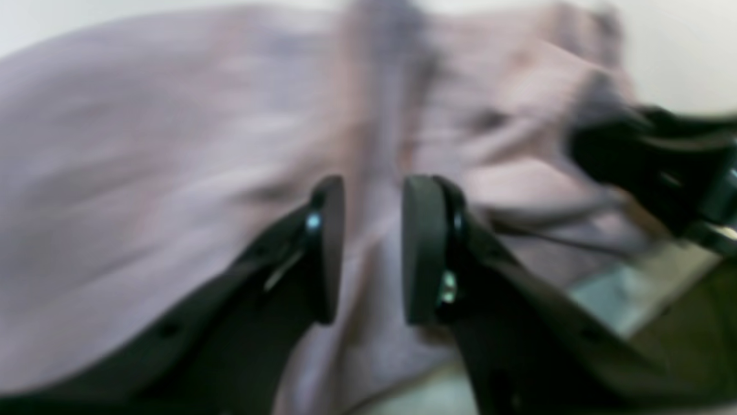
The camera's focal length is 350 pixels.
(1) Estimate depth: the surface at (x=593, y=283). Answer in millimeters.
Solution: 198 millimeters
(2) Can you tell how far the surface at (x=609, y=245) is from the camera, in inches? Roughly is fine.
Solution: 8 inches
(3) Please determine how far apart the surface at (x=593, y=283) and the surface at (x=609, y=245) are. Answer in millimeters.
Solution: 24 millimeters
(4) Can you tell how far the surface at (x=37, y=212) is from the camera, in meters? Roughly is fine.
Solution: 0.13 meters
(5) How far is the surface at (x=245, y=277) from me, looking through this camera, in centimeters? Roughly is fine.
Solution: 7 centimeters
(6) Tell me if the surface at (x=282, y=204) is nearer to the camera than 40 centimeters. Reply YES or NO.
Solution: YES
